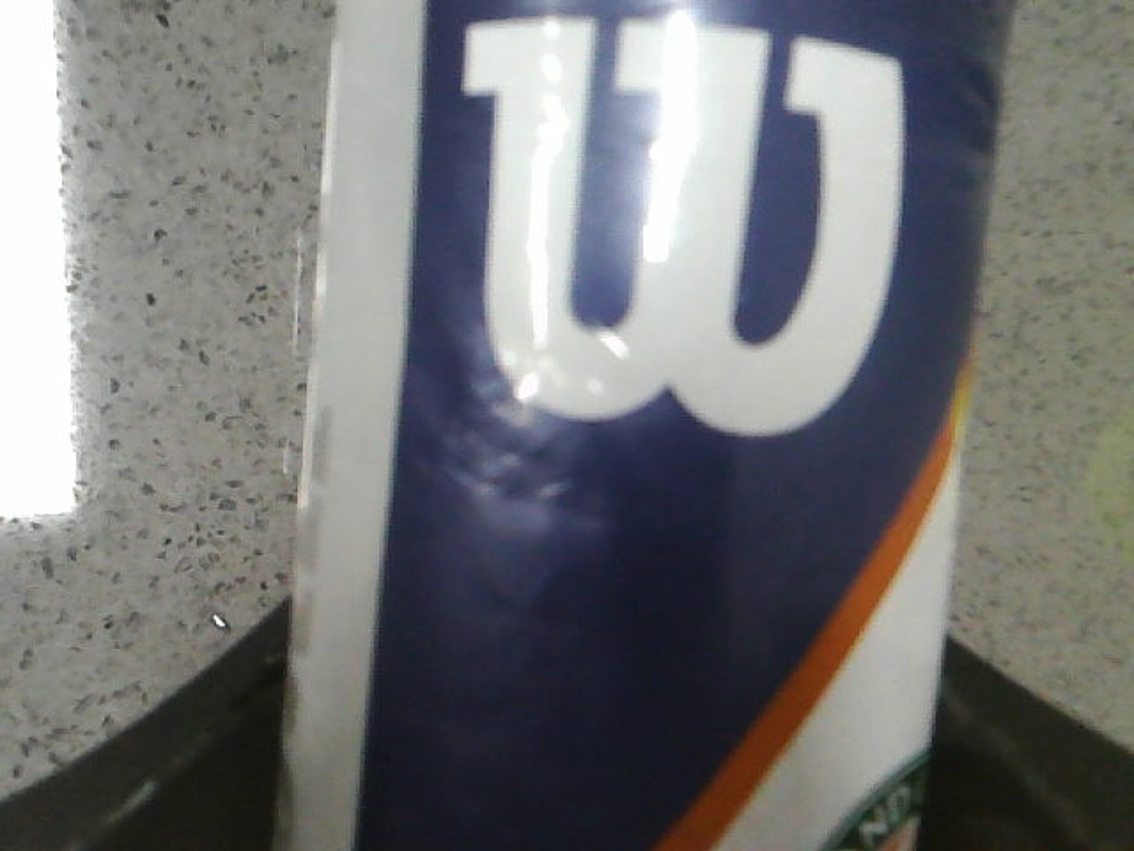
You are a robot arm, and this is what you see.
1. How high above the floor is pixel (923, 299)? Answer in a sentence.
Its height is 0.140 meters.
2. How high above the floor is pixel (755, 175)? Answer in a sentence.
It's 0.142 meters up.
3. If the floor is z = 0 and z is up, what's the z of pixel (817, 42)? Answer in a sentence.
It's 0.142 meters up.
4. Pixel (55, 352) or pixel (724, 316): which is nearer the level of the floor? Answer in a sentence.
It's pixel (55, 352).
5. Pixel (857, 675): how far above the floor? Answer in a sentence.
Its height is 0.139 meters.
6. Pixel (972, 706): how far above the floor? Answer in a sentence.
It's 0.141 meters up.
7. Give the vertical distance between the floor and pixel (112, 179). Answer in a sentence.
It's 0.000 meters up.
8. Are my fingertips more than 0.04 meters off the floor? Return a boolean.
True.
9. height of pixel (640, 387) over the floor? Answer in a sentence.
It's 0.140 meters up.
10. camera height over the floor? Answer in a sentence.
The camera is at 0.198 meters.
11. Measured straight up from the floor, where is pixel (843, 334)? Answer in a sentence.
It's 0.139 meters up.
